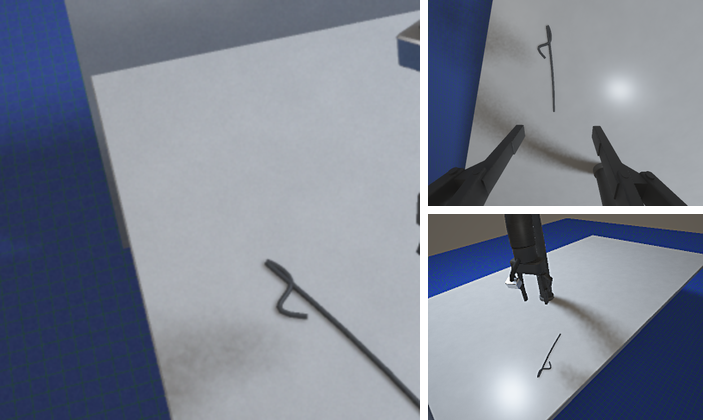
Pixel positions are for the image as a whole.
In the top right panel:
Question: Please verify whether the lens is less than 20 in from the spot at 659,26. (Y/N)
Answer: Y

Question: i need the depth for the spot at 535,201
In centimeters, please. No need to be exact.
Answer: 59 cm or so.

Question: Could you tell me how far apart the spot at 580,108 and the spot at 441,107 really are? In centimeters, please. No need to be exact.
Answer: roughly 142 cm

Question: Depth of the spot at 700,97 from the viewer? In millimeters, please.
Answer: That's 350 mm.

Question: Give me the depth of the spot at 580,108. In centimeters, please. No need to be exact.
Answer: Approximately 37 cm.

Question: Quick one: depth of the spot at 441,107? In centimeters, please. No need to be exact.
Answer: Looks like 106 cm.

